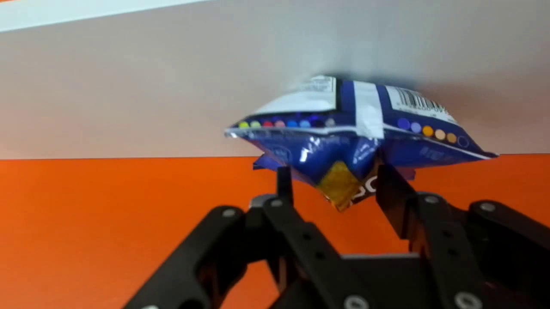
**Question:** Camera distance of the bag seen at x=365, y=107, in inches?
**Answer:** 6.4in

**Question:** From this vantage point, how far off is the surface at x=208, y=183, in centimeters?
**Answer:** 34.0cm

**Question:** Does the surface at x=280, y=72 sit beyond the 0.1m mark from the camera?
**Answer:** yes

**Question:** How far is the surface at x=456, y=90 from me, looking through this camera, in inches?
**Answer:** 7.9in

